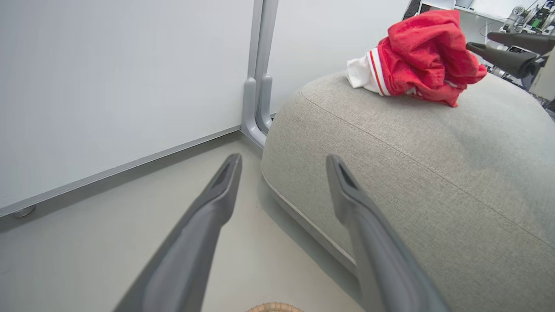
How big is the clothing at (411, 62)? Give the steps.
True size ≈ 14.2 cm
Opposite edges: (393, 25), (429, 100)
Size in pixels = sqrt((429 - 393)^2 + (100 - 25)^2) = 83 px
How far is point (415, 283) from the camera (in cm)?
6.0
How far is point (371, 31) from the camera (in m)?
0.94
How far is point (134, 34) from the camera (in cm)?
38.5
